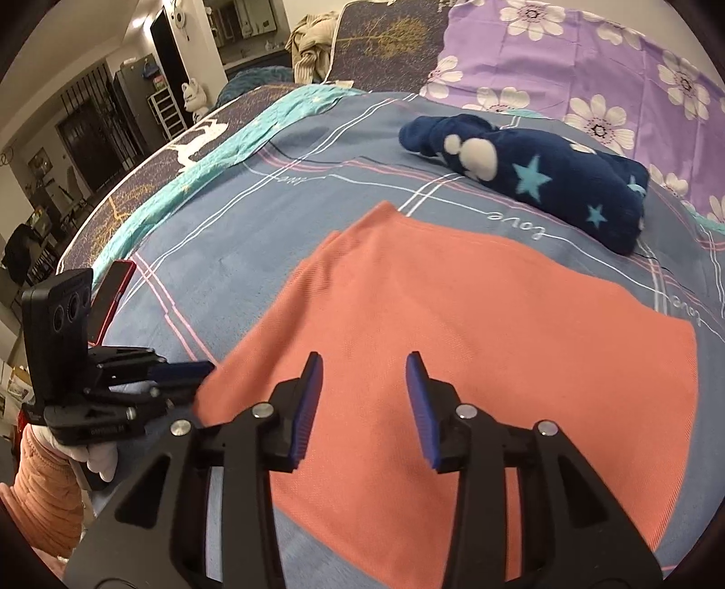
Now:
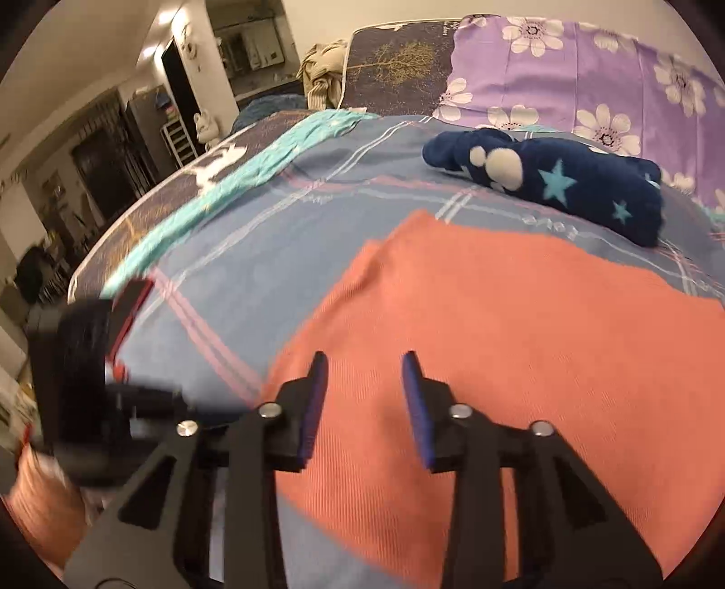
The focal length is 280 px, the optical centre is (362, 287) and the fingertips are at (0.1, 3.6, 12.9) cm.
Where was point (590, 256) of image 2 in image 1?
[551, 262]
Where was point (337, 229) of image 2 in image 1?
[305, 216]
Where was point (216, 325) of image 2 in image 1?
[190, 310]
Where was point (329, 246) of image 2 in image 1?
[295, 233]
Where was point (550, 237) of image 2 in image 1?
[510, 239]
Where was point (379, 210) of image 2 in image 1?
[347, 196]
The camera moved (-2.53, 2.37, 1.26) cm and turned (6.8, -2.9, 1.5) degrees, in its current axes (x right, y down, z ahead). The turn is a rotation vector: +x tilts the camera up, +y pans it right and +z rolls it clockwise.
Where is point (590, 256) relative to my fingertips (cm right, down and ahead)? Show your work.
In image 1: (551, 262)
Lens distortion: too large to triangulate
Depth by eye ~ 18.9 cm
Right of the camera ~ 20.7 cm
Down from the camera ~ -2.8 cm
Offset = (right, down, depth) - fingertips = (20.7, -2.8, 18.9) - (0.1, 3.6, 12.9) = (20.6, -6.4, 6.0) cm
Between the fingers? no
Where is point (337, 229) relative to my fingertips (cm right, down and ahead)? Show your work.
In image 1: (305, 216)
Lens distortion: too large to triangulate
Depth by eye ~ 32.6 cm
Right of the camera = (x - centre x) * depth / focal length = (337 - 362) * 32.6 / 280 = -2.9 cm
Down from the camera = (y - centre y) * depth / focal length = (229 - 287) * 32.6 / 280 = -6.8 cm
Offset = (right, down, depth) - fingertips = (-2.9, -6.8, 32.6) - (0.1, 3.6, 12.9) = (-3.0, -10.4, 19.7) cm
Between the fingers? no
